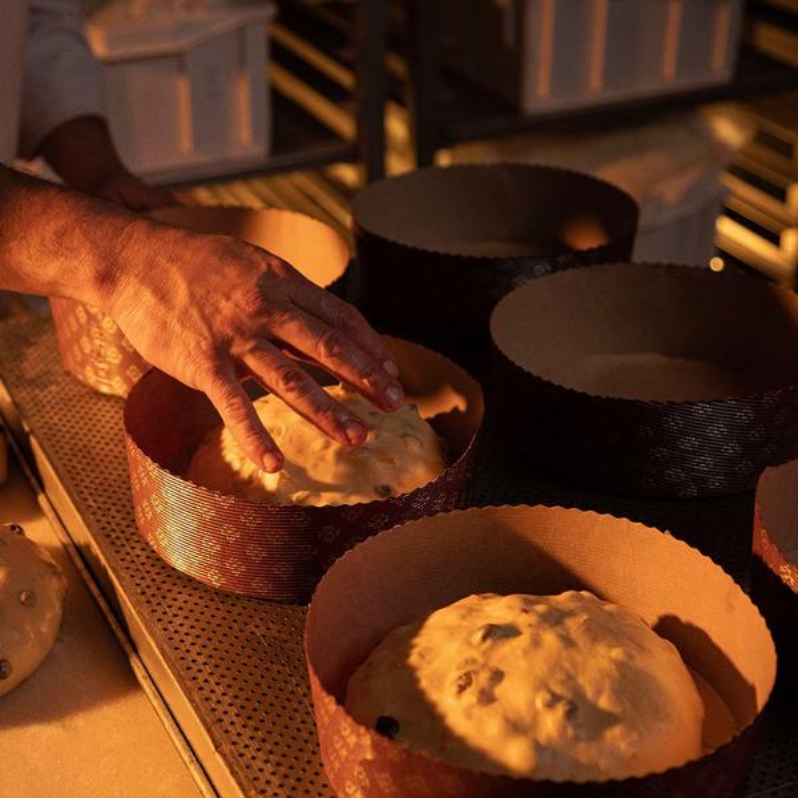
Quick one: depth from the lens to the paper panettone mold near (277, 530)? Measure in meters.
~0.996 m
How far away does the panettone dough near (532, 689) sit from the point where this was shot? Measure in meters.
~0.890 m
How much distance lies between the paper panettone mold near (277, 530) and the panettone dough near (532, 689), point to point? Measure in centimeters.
~18.1 cm
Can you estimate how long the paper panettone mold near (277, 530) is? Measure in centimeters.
~18.9 cm
